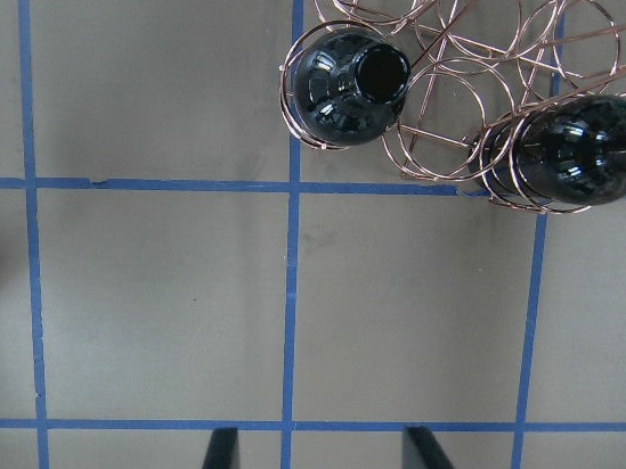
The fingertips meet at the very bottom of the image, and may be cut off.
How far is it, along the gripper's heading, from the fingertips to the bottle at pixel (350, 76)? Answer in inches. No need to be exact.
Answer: 4
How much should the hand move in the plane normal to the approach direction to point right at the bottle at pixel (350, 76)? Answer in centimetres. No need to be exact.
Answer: 2 to the right and 13 up
